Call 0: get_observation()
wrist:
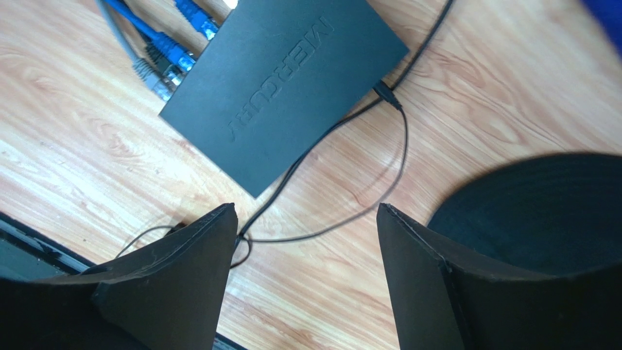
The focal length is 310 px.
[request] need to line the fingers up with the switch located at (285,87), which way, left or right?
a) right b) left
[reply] b
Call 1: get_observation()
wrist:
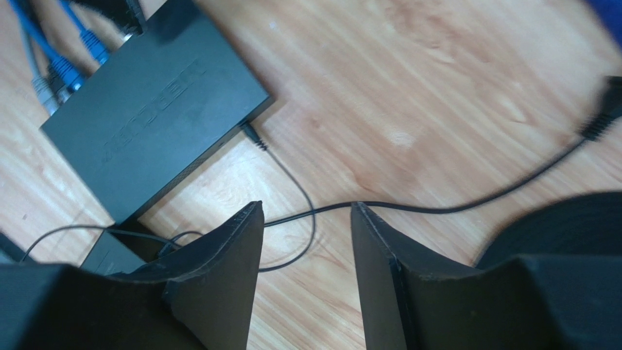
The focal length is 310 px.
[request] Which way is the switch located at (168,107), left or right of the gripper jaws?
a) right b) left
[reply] b
